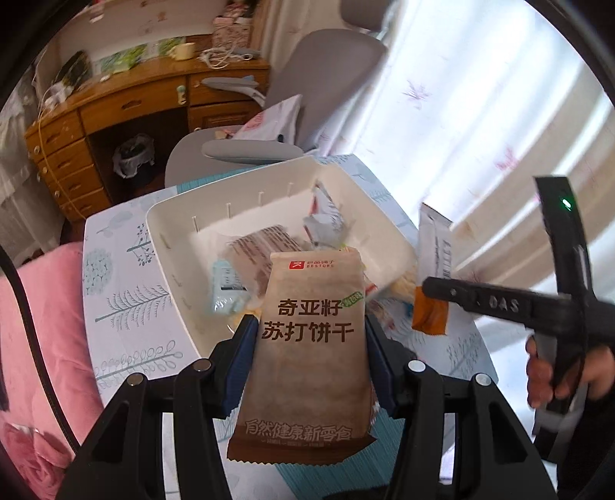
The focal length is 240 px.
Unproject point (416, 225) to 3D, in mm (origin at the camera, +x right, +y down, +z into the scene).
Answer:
(243, -78, 479)

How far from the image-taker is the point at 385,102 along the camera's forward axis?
40.9 cm

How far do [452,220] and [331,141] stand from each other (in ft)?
1.475

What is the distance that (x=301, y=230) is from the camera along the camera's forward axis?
397mm

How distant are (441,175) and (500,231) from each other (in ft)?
0.530

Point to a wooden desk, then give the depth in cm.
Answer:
(127, 115), 60.3 cm

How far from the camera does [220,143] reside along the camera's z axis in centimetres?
42.3

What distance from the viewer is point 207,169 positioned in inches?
26.61

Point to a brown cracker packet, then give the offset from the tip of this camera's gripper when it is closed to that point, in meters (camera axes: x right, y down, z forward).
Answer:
[311, 346], offset (0.002, 0.002, -0.032)

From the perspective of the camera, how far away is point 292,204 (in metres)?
0.420

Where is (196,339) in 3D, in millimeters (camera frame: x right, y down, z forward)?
(-109, 78, 208)

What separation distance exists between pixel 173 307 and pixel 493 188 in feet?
1.726

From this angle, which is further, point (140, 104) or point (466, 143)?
point (140, 104)

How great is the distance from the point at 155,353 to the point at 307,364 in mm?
262

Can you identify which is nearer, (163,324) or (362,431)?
(362,431)

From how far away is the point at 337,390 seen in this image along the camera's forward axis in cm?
8.5

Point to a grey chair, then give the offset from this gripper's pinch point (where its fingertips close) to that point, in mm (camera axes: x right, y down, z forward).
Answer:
(269, 150), offset (-78, -272, 335)

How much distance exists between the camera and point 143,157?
0.986 meters

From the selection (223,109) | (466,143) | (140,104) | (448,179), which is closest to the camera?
(466,143)

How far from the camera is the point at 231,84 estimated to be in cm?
69.0
